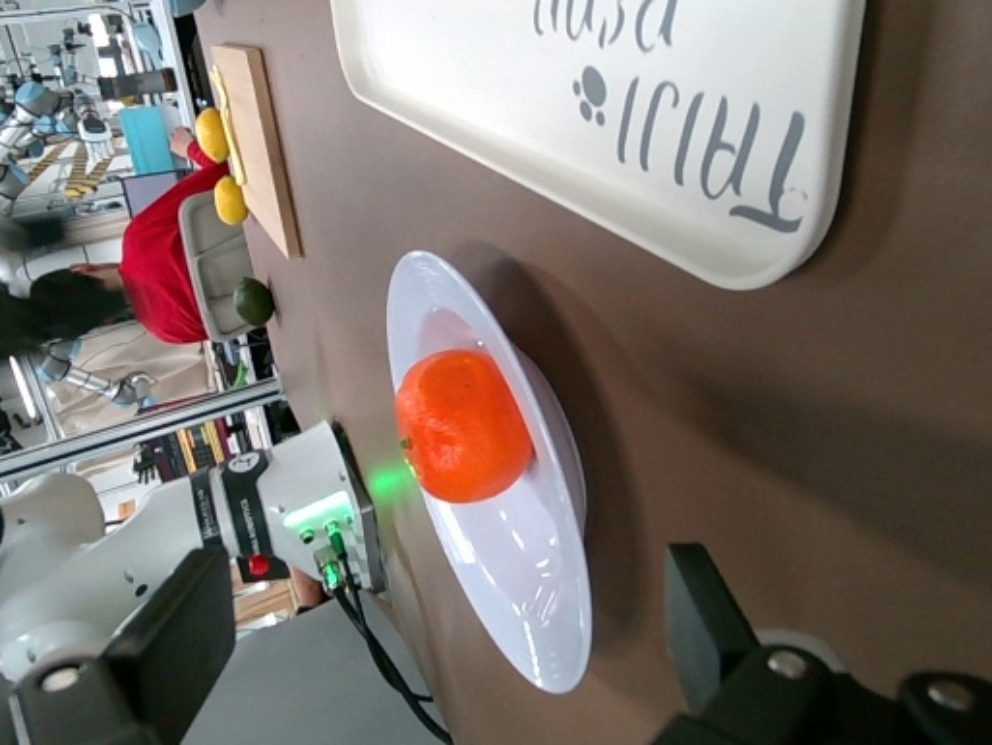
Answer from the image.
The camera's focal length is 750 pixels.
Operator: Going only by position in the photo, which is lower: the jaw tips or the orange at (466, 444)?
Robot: The jaw tips
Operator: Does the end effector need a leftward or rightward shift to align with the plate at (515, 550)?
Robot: right
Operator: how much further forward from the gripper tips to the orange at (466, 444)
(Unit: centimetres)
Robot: 17.1
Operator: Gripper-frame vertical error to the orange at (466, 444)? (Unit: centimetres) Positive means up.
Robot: -3.2
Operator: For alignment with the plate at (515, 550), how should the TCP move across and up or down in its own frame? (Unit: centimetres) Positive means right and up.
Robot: (2.1, -11.0)
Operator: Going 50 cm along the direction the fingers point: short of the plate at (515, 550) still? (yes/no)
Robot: No
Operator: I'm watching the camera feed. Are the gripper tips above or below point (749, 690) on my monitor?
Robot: Above
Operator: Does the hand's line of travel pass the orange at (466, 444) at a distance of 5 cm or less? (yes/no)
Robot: Yes
